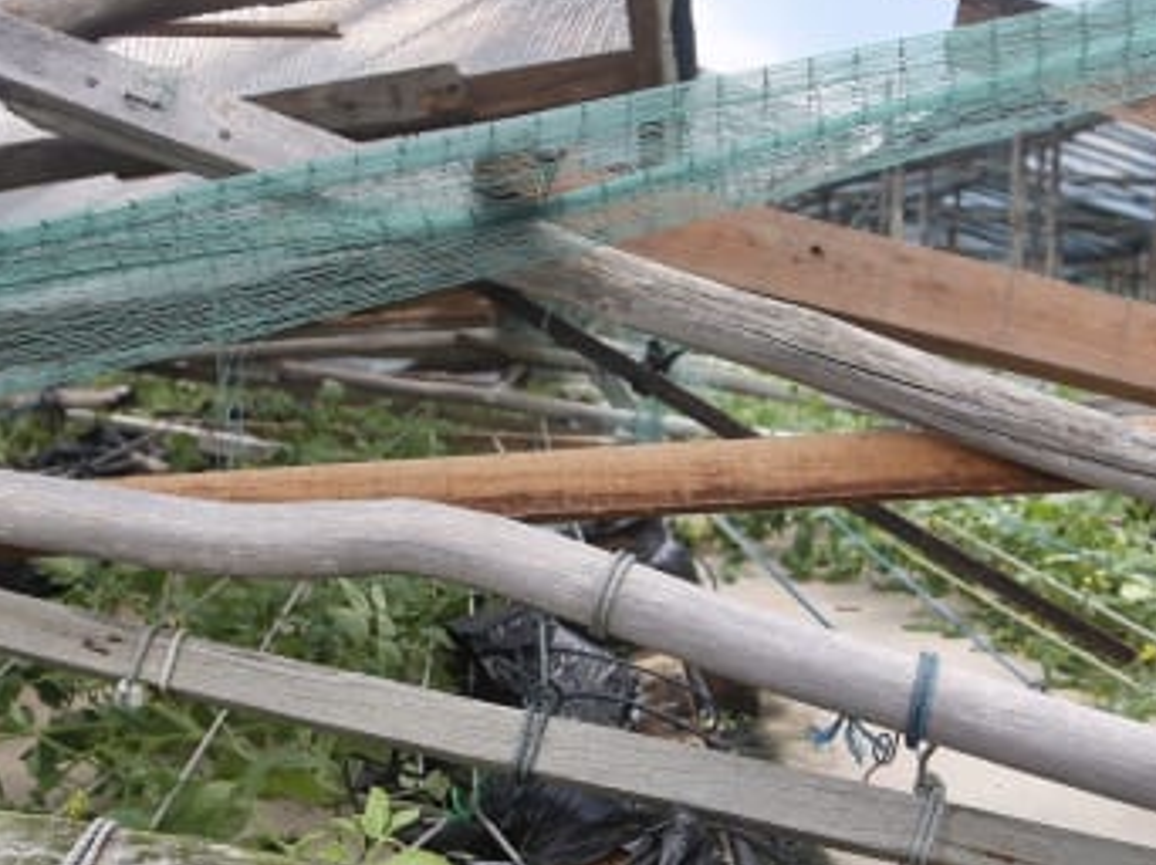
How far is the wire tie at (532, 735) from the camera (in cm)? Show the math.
Edges: (539, 703), (520, 777)
Physical size ≈ 13.4 cm
Size in the image = √((539 - 520)² + (777 - 703)²) = 76 px
Focal length ≈ 1330 px
Depth = focal length × physical size / size in the image = 1330 × 13.4 / 76 = 234.5 cm
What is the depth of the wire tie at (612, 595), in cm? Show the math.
Edges: (616, 551), (605, 639)
Physical size ≈ 14.2 cm
Size in the image = √((616 - 605)² + (639 - 551)²) = 89 px
Depth = focal length × physical size / size in the image = 1330 × 14.2 / 89 = 212.2 cm
